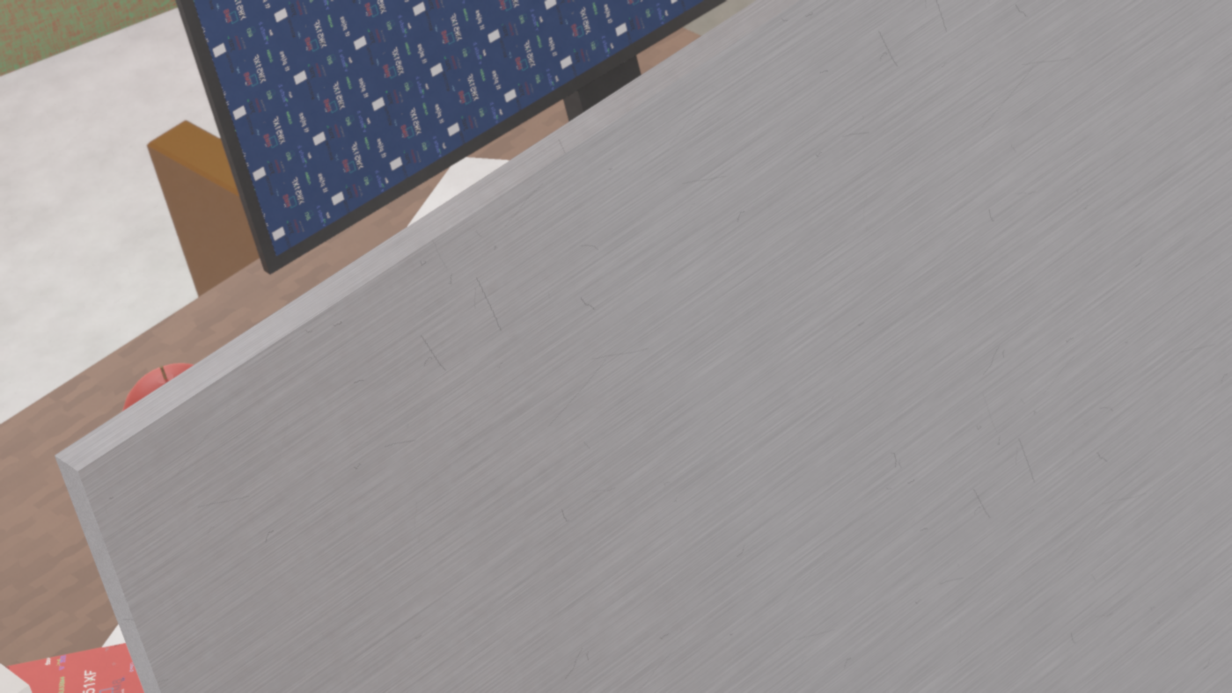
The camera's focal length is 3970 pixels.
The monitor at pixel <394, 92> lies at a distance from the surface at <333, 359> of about 0.89 metres.
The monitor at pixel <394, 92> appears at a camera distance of 2.76 metres.
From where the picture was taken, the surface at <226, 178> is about 4.27 metres away.
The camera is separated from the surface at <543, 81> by 2.84 metres.
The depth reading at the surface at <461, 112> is 2.81 metres.
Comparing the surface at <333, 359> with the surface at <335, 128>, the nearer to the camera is the surface at <333, 359>.
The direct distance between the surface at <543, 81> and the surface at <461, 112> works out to 0.07 metres.
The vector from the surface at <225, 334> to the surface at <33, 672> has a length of 0.39 metres.
